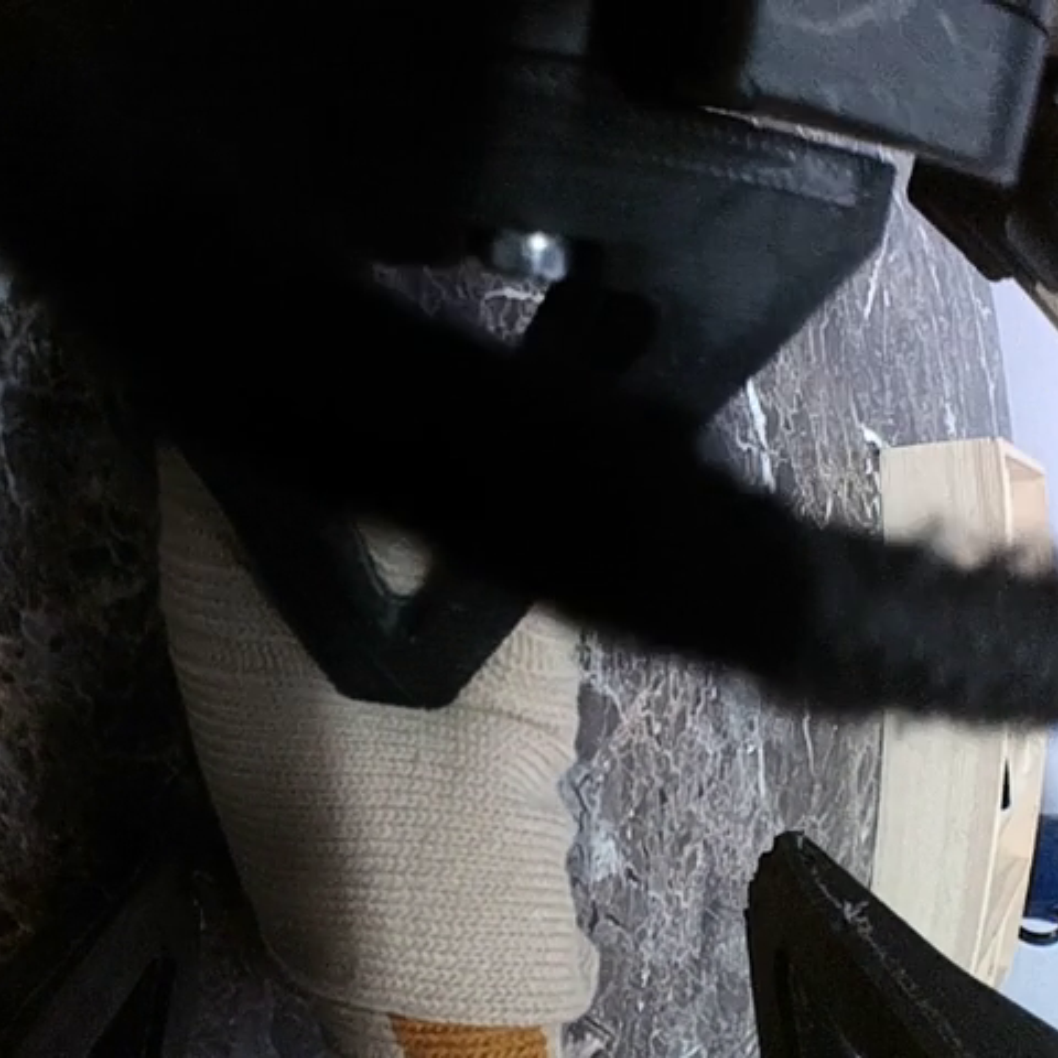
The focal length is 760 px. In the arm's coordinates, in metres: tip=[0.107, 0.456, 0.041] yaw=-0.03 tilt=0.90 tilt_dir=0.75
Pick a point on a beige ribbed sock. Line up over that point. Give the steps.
Beige ribbed sock: pixel (400, 836)
Going straight down, the gripper lands at: (467, 912)
Gap right in the image ≈ -0.012 m
Gap up in the image ≈ 0.015 m
Image right, in the arm's axes = (cos(yaw), sin(yaw)) = (cos(-0.03), sin(-0.03)) = (1.000, -0.030)
Image up, in the arm's axes = (-sin(yaw), cos(yaw)) = (0.030, 1.000)
Move = gap right × image right + gap up × image up = -0.012 × (1.000, -0.030) + 0.015 × (0.030, 1.000) = (-0.012, 0.015) m
Goal = tip + move = (0.107, 0.456) + (-0.012, 0.015) = (0.095, 0.471) m
Length of the move = √((-0.012)² + 0.015²) = 0.019 m
Lined up before moving (within 0.02 m)? 0.019 < 0.02, so yes
